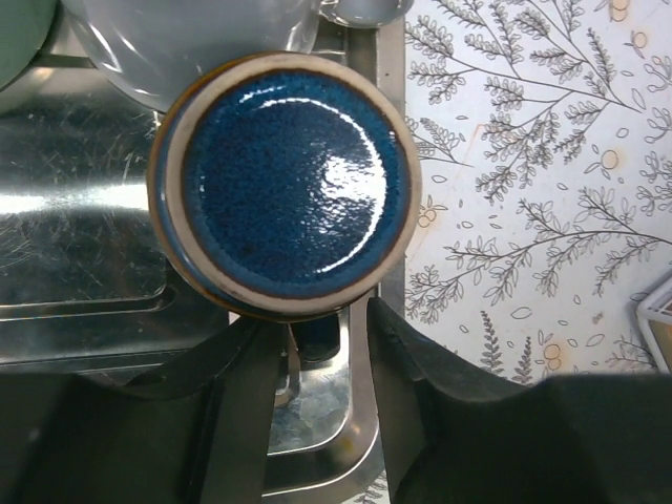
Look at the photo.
closest between the surface at 99,337 and the surface at 426,286 - The surface at 99,337
the surface at 649,182 observed depth - 19.5 cm
the surface at 333,287 compared to the surface at 637,268, nearer - The surface at 333,287
the surface at 435,439 z-depth - 5.8 cm
camera-to-surface at 615,106 distance - 18.6 cm
